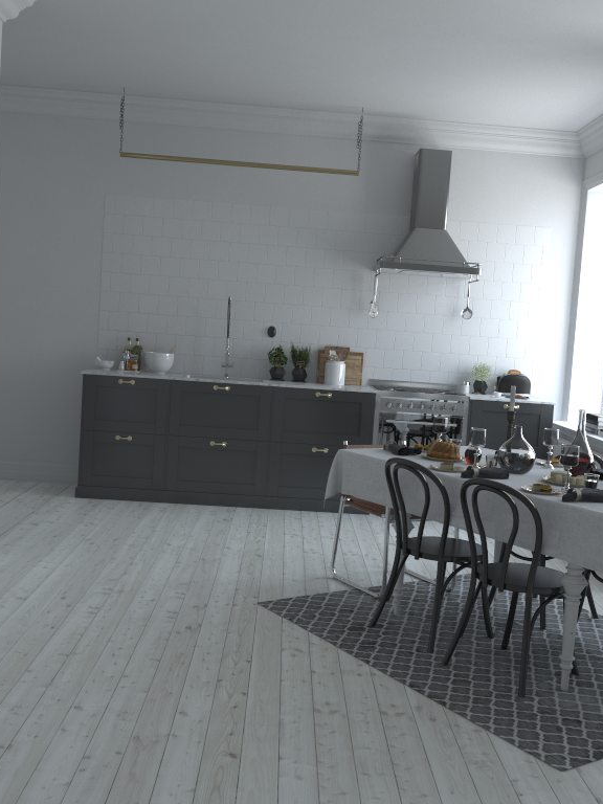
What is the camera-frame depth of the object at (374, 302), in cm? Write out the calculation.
Edges: (376, 272), (376, 316)
True size parallel to the image plane ≈ 38.7 cm
Size in pixels = 316 - 272 = 44 px
Focal length ≈ 930 px
Depth = focal length · true size / size in pixels = 930 · 38.7 / 44 = 818.0 cm
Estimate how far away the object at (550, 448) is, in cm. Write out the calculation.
Edges: (550, 427), (551, 467)
True size parallel to the image plane ≈ 21.7 cm
Size in pixels = √((551 - 550)² + (467 - 427)²) = 40 px
Depth = focal length · true size / size in pixels = 930 · 21.7 / 40 = 504.5 cm
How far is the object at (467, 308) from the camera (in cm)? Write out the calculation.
Edges: (469, 278), (464, 319)
True size parallel to the image plane ≈ 35.9 cm
Size in pixels = √((469 - 464)² + (319 - 278)²) = 41 px
Depth = focal length · true size / size in pixels = 930 · 35.9 / 41 = 814.3 cm
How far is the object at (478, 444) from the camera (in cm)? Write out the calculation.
Edges: (480, 427), (477, 466)
True size parallel to the image plane ≈ 19.6 cm
Size in pixels = √((480 - 477)² + (466 - 427)²) = 39 px
Depth = focal length · true size / size in pixels = 930 · 19.6 / 39 = 467.4 cm
